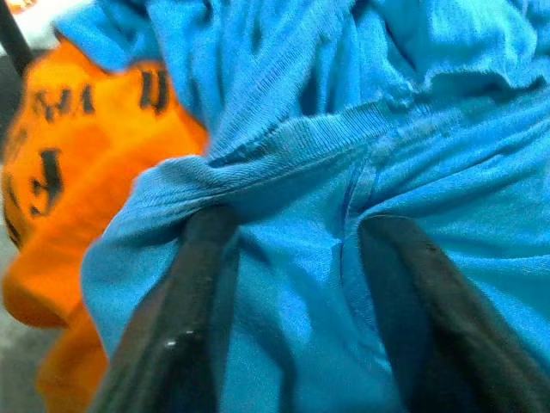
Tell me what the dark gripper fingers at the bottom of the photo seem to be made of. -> They look like they are made of a dark, slightly shiny plastic or rubber.
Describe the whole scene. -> Two dark gripper fingers reach in from the bottom of the view over a rumpled blue cloth with a visible seam. An orange cloth with dark printed markings lies on the left, and a bit of grey surface shows at the left edge.
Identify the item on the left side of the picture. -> It is a piece of orange fabric with black lettering or markings on it.
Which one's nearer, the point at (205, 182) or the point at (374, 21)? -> The point at (205, 182) is closest.
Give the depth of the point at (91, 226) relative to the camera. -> 0.122 meters or so.
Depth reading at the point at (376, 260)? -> It's about 0.090 meters away.
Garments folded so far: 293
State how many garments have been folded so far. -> 293 garments
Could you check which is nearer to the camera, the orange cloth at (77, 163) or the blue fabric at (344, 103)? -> Looks like the blue fabric.
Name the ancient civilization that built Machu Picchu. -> Machu Picchu was built by the Inca civilization.
